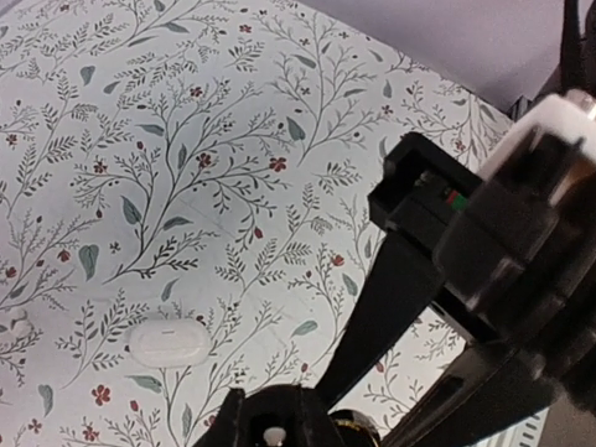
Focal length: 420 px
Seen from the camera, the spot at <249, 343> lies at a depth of 354 mm.
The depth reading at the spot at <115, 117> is 411 mm.
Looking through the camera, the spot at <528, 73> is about 534 mm away.
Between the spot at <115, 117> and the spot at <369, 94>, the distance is 300 mm.
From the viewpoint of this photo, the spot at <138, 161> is 397 mm away.
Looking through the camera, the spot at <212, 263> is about 375 mm away.
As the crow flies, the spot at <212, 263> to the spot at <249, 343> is 80 mm.
